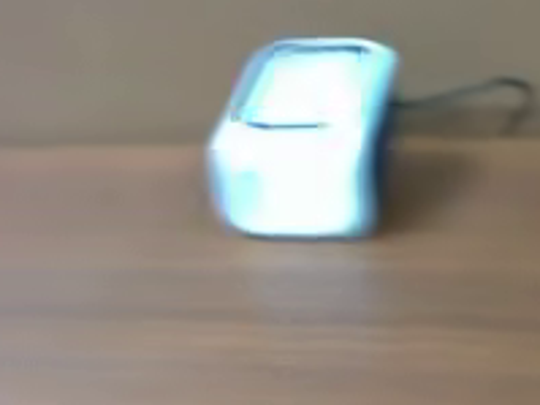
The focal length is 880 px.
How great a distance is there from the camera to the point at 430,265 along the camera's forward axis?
48.7 centimetres

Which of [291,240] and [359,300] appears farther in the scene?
[291,240]

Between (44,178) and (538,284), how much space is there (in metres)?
0.413

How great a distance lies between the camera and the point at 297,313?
475 mm

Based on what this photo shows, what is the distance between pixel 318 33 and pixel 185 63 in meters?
0.115

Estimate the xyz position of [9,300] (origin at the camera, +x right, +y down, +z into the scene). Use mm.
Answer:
(-144, 55, 560)

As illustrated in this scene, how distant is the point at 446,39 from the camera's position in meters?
0.611

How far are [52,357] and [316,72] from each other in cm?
22.6

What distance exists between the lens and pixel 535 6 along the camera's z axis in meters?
0.572

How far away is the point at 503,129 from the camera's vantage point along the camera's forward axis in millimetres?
626

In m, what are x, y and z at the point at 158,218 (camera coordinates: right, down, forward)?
(-0.069, 0.010, 0.614)

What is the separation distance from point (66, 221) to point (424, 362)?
1.023ft

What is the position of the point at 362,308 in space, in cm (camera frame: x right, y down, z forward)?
(4.9, 5.5, 46.5)

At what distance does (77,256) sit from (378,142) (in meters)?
0.199

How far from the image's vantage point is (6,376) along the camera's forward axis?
489 mm

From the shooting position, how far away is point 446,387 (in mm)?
393

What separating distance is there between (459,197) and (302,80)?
0.125 metres

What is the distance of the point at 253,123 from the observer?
554mm

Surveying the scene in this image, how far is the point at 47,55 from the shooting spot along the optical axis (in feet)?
2.482

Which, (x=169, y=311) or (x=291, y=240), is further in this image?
(x=291, y=240)
